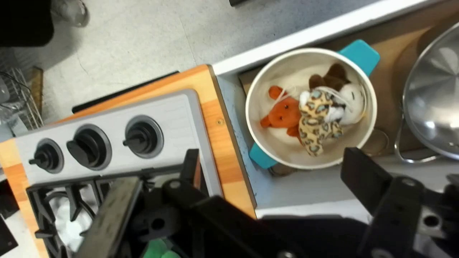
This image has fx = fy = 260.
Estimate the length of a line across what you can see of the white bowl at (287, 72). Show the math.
Actual span ≈ 12.3 cm
Opposite edges: (259, 146), (361, 70)
Apparent span = √((361 − 259)² + (146 − 70)²) = 127 px
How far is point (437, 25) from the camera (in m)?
0.261
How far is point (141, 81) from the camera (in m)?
0.984
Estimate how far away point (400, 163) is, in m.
0.272
